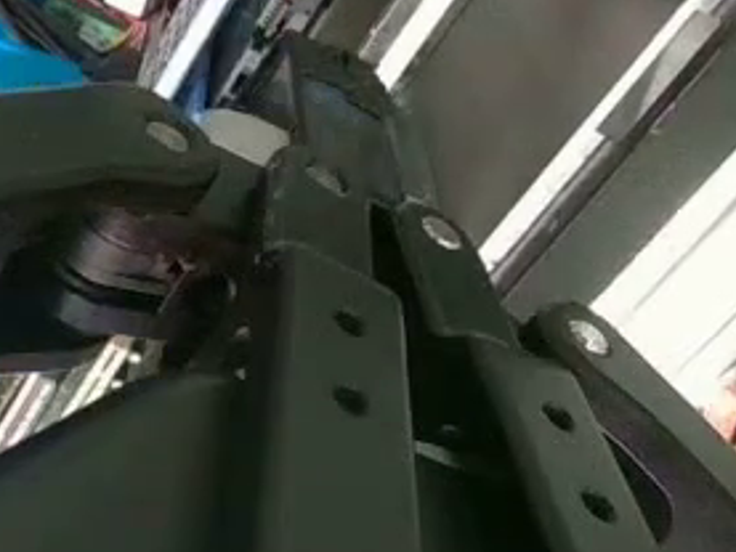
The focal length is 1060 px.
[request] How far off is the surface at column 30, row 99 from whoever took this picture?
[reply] 10.0 cm
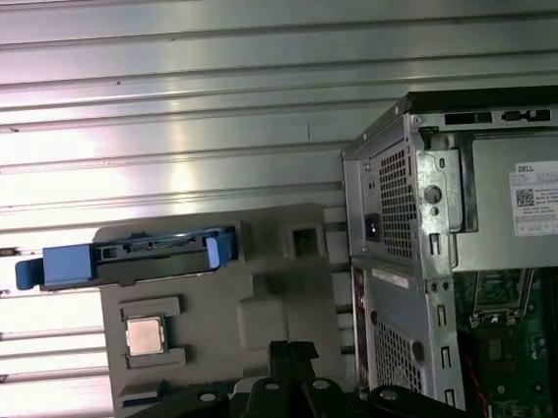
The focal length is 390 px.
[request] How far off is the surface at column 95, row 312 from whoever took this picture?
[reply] 36.7 cm
